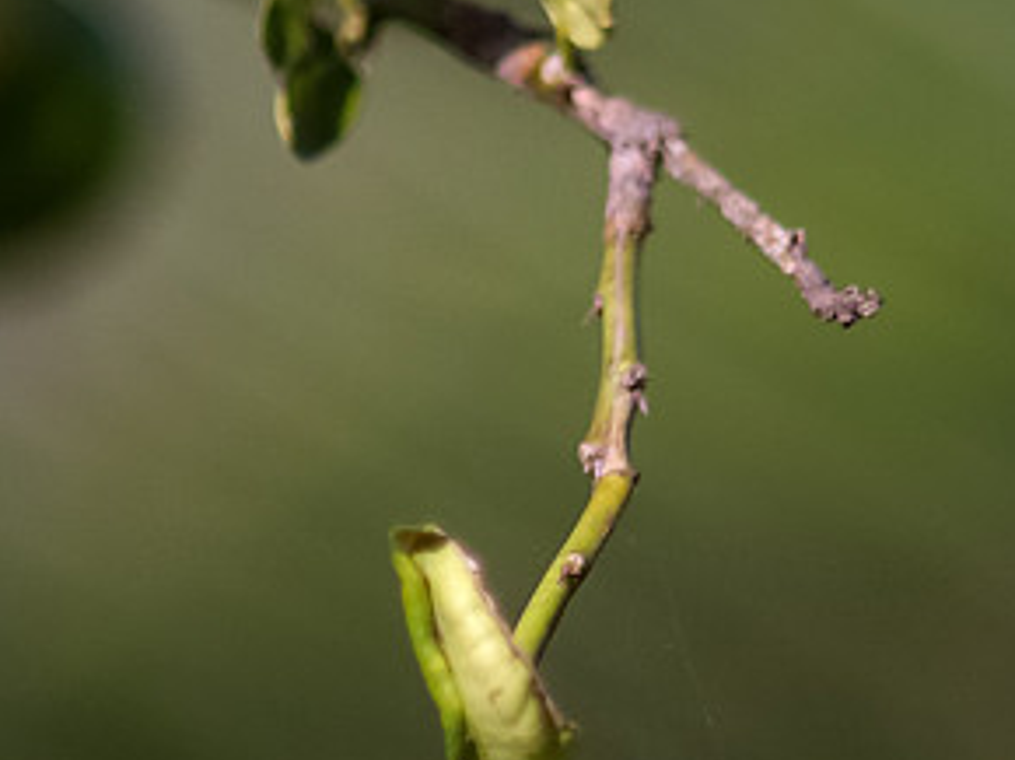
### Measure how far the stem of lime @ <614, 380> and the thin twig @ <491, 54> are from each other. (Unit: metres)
0.045

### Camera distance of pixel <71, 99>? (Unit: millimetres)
575

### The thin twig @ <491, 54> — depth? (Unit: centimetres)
33.0

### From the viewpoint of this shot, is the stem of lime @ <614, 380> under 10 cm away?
nope

